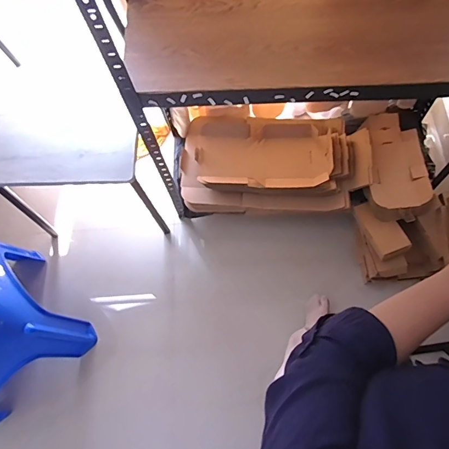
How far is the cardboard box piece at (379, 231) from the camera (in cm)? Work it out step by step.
Edges: (363, 203), (397, 255)
Actual size ≈ 20.0 cm
Size in the image = √((397 - 363)² + (255 - 203)²) = 62 px
Focal length ≈ 390 px
Distance = focal length × actual size / size in the image = 390 × 20.0 / 62 = 125.8 cm
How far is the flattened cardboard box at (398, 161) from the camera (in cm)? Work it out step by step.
Edges: (395, 113), (395, 209)
Actual size ≈ 32.5 cm
Size in the image = 209 - 113 = 96 px
Distance = focal length × actual size / size in the image = 390 × 32.5 / 96 = 132.0 cm
